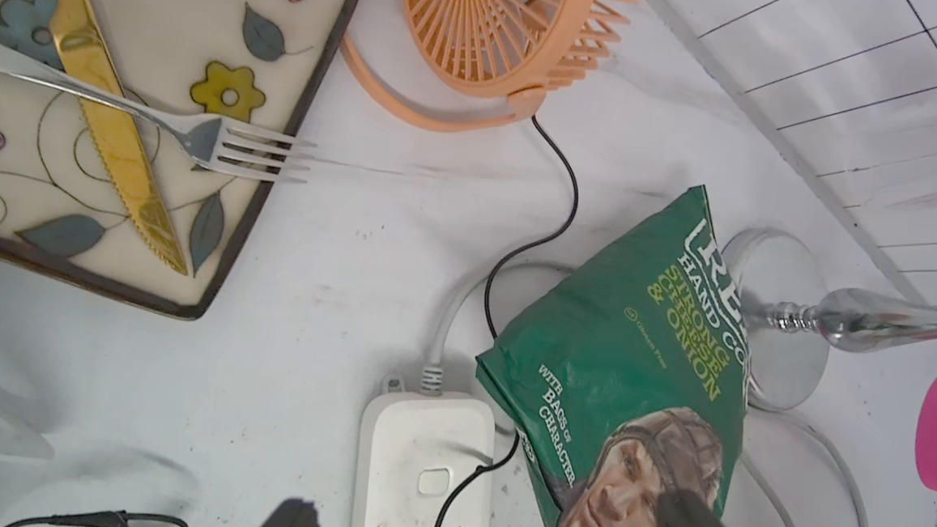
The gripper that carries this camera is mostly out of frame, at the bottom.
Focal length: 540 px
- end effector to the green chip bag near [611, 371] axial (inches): 6.4
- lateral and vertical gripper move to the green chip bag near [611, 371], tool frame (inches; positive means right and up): [+3.4, -4.7]
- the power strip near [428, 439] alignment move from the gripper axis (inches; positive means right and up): [-0.5, -6.1]
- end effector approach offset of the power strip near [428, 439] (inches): 5.9
